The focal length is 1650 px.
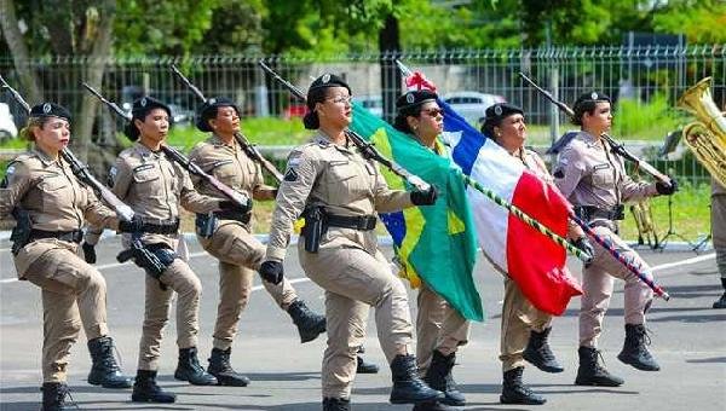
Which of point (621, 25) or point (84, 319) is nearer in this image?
point (84, 319)

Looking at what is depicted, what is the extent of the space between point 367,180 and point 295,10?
18841mm

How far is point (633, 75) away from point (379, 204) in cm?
1242

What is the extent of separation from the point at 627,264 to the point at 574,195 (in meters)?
0.73

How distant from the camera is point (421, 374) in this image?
9.34m

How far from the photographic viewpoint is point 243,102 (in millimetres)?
22812

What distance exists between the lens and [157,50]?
4172 cm

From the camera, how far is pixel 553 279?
948cm

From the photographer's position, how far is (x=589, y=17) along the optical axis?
31234mm

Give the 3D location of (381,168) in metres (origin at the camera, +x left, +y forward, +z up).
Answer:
(-0.11, 9.79, 0.22)

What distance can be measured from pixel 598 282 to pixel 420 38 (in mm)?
44627

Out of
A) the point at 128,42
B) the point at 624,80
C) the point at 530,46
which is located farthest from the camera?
the point at 128,42

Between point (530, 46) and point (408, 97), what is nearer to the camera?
point (408, 97)

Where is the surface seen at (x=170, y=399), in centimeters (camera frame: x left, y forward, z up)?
(115, 982, -116)

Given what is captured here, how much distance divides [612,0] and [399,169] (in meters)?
27.7

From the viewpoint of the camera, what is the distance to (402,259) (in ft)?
31.3

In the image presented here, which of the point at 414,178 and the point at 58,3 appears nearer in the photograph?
the point at 414,178

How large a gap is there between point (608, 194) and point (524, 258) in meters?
1.00

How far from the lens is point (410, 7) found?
27.2 metres

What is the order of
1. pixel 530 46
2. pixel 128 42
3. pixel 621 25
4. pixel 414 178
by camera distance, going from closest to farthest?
pixel 414 178
pixel 530 46
pixel 128 42
pixel 621 25

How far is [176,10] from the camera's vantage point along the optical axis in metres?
33.6

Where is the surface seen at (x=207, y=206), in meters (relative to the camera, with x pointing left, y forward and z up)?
(1.00, 10.58, 0.00)

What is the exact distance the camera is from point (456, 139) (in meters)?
9.91
